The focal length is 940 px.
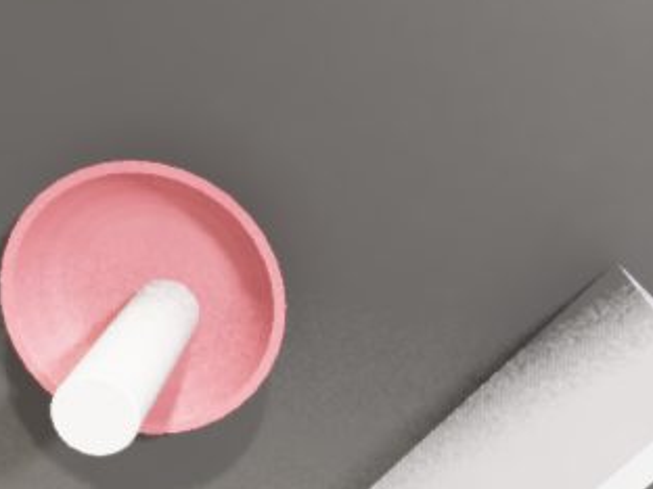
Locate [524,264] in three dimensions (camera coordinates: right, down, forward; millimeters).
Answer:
(57, 6, 271)

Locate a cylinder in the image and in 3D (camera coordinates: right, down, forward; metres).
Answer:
[124, 370], at (-0.046, 0.029, 0.212)

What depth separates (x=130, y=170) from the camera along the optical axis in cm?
25.2

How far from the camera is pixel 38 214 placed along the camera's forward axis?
0.845ft

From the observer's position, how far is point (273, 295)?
25.9 cm

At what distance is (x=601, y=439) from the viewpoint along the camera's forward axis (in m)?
0.204

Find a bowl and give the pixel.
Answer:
[128,249]

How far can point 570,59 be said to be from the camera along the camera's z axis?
0.255 meters

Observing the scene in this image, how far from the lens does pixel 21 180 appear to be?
273 mm

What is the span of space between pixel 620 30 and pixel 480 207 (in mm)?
59

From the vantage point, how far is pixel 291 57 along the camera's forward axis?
0.851 ft

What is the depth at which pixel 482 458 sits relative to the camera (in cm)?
24.5

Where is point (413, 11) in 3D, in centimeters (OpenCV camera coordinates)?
(2.3, -6.2, 25.4)
